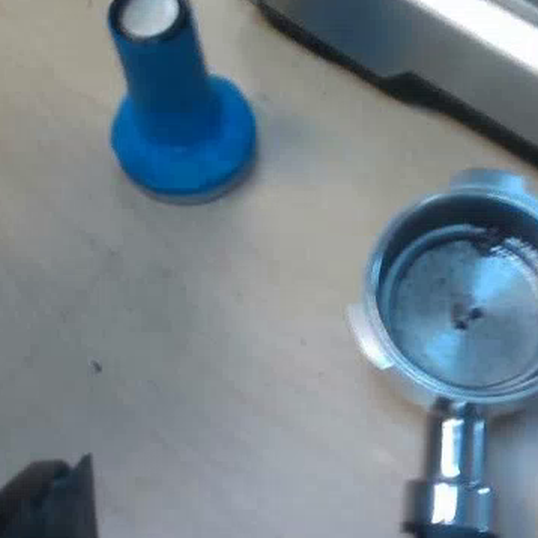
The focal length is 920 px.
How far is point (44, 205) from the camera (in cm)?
32.5
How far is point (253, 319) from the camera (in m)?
0.305
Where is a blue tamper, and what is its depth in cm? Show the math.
Location: (182, 132)
Edge pixels: (110, 6), (219, 194)
Span in the image = √((219 - 110)² + (194 - 6)²) = 217 px
Physical span ≈ 7.3 cm
Depth = focal length · physical span / span in the image = 920 · 7.3 / 217 = 30.9 cm
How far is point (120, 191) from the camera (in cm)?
32.7
